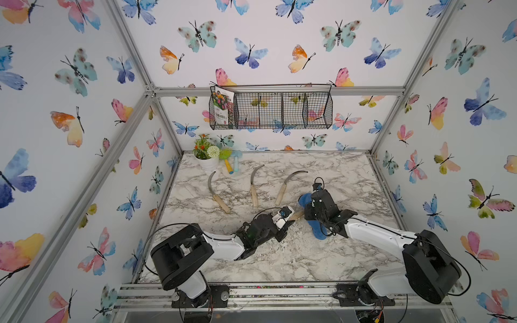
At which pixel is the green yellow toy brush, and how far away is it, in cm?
(225, 154), 119.7 cm
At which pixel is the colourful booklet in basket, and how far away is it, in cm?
(223, 99), 89.1 cm
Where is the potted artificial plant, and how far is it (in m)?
(206, 153), 1.023 m
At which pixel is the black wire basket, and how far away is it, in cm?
(311, 105), 98.6 cm
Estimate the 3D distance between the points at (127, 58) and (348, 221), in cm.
102.6
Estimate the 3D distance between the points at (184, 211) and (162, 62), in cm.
67.4
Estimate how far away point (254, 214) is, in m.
0.969
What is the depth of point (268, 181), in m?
1.096
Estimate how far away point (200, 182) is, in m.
1.095
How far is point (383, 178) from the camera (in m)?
1.163
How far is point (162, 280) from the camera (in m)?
0.436
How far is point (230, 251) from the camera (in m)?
0.583
